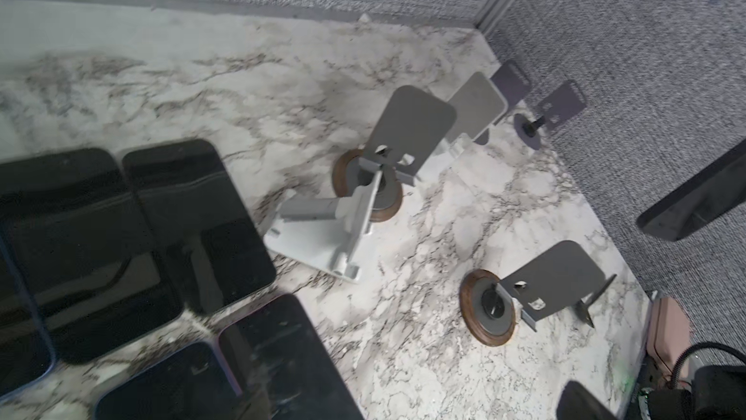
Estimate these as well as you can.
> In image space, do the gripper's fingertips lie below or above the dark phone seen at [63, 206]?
In the photo, the gripper's fingertips are below the dark phone seen at [63, 206].
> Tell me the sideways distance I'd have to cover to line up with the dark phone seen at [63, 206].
For the dark phone seen at [63, 206]: 252 mm to the left.
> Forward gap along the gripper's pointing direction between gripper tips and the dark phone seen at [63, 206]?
Roughly 156 mm.
